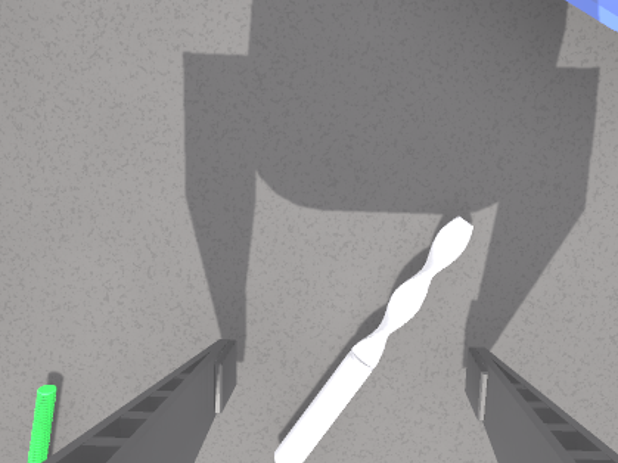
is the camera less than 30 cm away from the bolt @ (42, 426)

yes

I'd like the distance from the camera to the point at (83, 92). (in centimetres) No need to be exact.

About 13 cm from the camera.

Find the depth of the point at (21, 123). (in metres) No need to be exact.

I'd estimate 0.14 m.

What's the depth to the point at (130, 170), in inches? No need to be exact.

Somewhere near 5 in.

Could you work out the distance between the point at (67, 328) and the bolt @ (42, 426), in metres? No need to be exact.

Around 0.03 m.

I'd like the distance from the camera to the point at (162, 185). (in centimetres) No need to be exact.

I'd estimate 14 cm.

